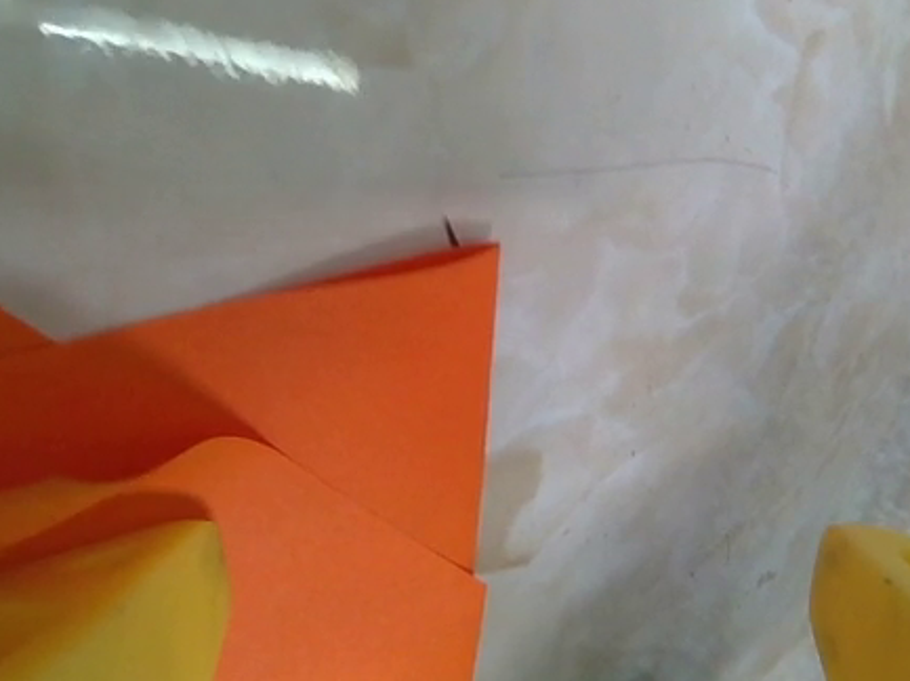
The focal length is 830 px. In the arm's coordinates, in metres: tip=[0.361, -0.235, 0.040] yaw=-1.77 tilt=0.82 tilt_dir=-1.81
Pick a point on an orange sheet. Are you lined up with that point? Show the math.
Orange sheet: pixel (312, 419)
Spot straight below the gripper: (388, 465)
Offset right in the image ≈ -0.010 m
Offset up in the image ≈ 0.013 m
Image right, in the arm's axes = (cos(yaw), sin(yaw)) = (cos(-1.77), sin(-1.77)) = (-0.198, -0.980)
Image up, in the arm's axes = (-sin(yaw), cos(yaw)) = (0.980, -0.198)
Move = offset right × image right + offset up × image up = -0.010 × (-0.198, -0.980) + 0.013 × (0.980, -0.198) = (0.015, 0.007) m
Goal = tip + move = (0.361, -0.235) + (0.015, 0.007) = (0.376, -0.228) m
Length of the move = √(0.015² + 0.007²) = 0.017 m
Lined up (within 0.02 m)? 0.017 < 0.02, so yes
